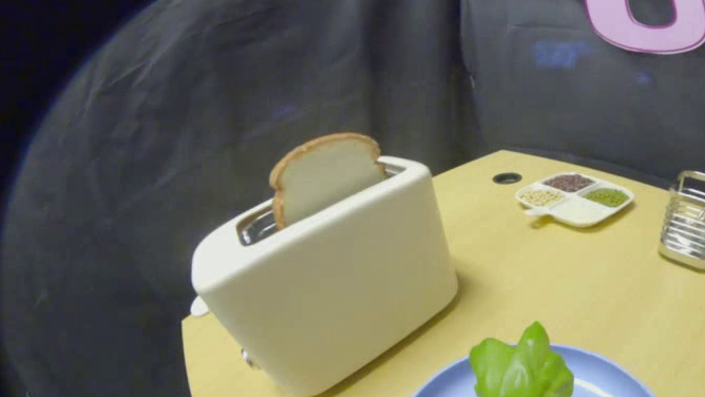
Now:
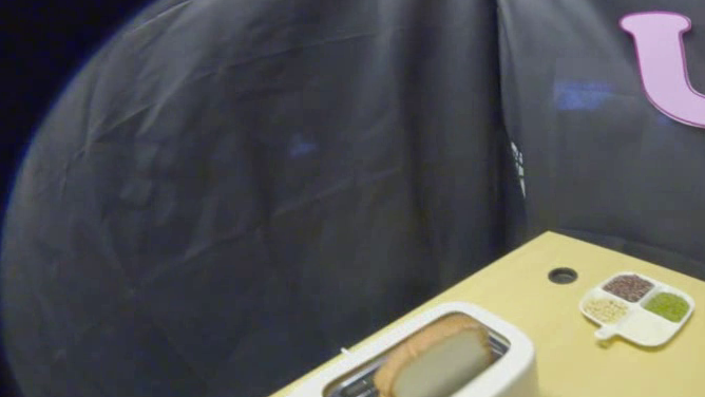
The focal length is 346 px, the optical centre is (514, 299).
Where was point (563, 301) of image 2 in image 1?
[502, 195]
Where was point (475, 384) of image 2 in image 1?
[362, 192]
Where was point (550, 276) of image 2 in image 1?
[495, 179]
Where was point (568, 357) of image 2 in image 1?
[498, 236]
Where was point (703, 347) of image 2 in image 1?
[641, 233]
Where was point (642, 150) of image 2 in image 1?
[588, 72]
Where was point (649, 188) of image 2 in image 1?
[597, 106]
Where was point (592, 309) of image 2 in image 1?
[527, 197]
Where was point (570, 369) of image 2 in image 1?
[499, 246]
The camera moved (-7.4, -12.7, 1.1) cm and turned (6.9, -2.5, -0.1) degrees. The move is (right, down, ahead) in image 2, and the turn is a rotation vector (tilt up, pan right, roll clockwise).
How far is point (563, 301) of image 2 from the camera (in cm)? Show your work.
Same point in image 1: (502, 195)
Lens distortion: too large to triangulate
Depth by eye ≈ 56.5 cm
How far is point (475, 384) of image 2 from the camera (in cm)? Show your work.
Same point in image 1: (362, 192)
Lens distortion: too large to triangulate
Depth by eye ≈ 22.4 cm
